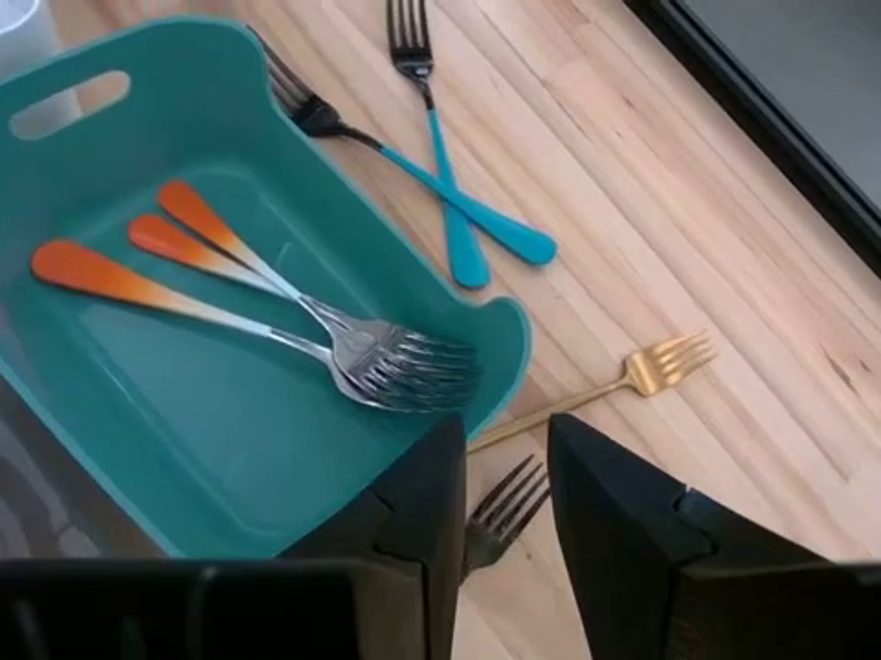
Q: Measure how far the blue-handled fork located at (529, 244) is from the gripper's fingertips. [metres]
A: 0.234
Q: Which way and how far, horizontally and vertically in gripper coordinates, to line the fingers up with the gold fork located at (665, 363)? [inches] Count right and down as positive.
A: [4.1, 2.9]
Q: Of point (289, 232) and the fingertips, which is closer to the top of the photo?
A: Point (289, 232).
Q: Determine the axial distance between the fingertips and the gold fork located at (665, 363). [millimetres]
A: 205
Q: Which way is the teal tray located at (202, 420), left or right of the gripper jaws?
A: left
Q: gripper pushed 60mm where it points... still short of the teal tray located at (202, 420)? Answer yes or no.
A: Yes.
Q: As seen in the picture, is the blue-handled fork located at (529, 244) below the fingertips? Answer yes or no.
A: No.
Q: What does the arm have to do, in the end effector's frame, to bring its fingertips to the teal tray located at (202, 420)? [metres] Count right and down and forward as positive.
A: [-0.122, 0.070, 0.132]
